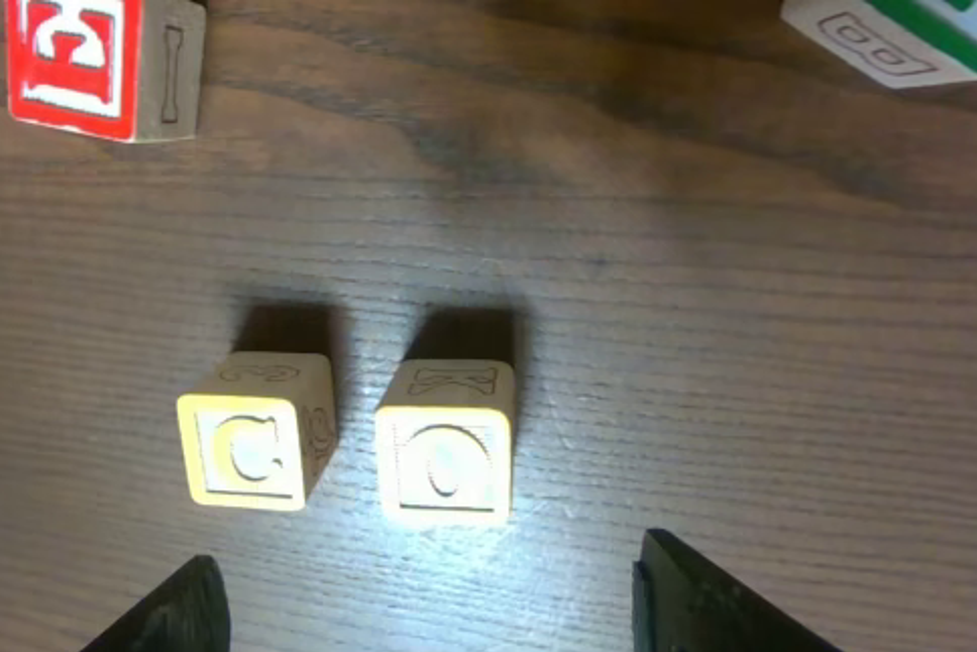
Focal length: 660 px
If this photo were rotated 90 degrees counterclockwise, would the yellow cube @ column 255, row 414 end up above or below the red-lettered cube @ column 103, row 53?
Above.
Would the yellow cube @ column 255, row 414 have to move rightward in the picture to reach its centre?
Yes.
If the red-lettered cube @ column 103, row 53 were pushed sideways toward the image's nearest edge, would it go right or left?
Left.
